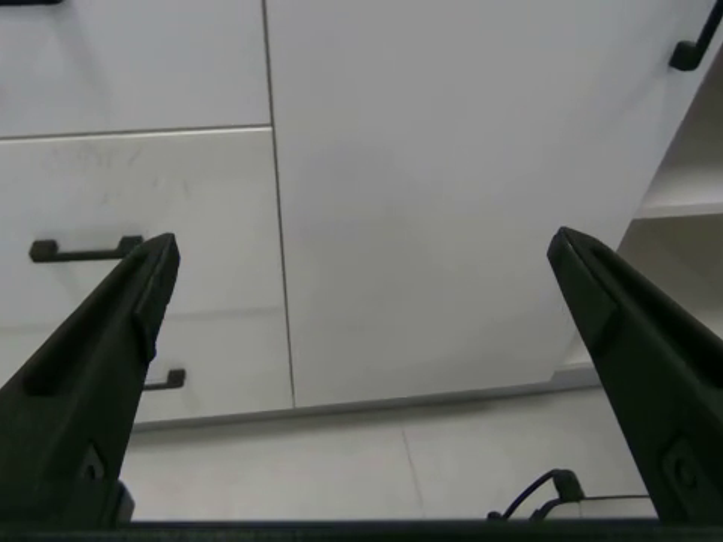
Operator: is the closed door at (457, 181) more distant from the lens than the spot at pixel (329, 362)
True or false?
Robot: false
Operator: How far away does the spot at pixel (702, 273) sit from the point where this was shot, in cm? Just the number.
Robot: 93
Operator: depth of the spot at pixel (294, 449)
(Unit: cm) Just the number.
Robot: 78
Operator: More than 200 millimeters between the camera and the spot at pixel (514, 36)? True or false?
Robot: true
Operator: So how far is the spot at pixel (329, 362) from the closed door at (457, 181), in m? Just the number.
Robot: 0.29
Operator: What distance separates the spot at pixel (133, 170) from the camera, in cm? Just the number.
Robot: 44
